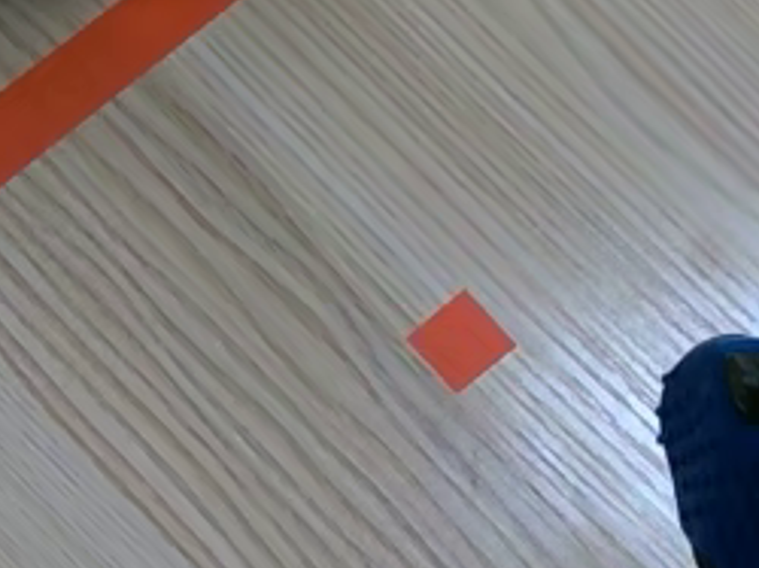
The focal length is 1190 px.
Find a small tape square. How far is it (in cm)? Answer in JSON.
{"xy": [462, 341], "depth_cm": 29.8}
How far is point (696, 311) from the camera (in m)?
0.31
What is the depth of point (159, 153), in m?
0.30
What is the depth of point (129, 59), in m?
0.31
